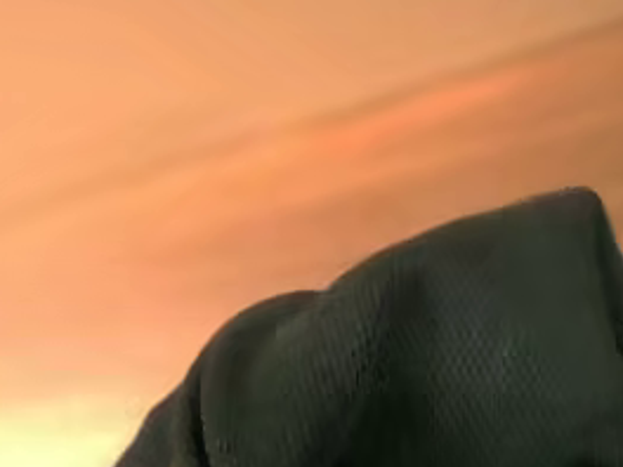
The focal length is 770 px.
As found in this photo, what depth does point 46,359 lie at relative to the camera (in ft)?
1.491

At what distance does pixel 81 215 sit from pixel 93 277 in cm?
5.3

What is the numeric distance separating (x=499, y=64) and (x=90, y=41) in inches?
8.99

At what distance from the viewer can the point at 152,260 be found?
1.519 ft

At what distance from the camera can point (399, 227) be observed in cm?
41.4

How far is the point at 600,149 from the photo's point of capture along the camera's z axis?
394mm

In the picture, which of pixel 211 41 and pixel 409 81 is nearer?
pixel 211 41

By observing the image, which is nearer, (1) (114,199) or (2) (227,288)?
(2) (227,288)

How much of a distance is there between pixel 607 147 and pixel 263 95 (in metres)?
0.188

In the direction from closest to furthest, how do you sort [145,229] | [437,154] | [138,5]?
[138,5]
[437,154]
[145,229]

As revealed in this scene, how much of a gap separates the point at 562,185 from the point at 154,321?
23.5 cm

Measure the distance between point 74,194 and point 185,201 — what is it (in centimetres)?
8.3

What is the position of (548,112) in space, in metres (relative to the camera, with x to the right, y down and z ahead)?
(0.127, -0.065, 0.416)

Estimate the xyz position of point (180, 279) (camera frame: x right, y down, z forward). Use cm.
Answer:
(-7.7, 2.7, 44.8)

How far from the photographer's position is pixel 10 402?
44.7 centimetres

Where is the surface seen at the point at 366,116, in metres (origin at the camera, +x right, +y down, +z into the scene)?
(0.033, -0.070, 0.459)

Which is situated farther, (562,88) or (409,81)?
(409,81)

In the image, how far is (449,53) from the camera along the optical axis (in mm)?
433

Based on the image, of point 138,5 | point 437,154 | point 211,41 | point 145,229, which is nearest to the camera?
point 138,5

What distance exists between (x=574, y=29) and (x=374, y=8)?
0.385 ft

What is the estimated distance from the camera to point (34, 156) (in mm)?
464

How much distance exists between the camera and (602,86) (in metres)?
0.412

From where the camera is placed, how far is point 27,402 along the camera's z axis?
44.3 centimetres
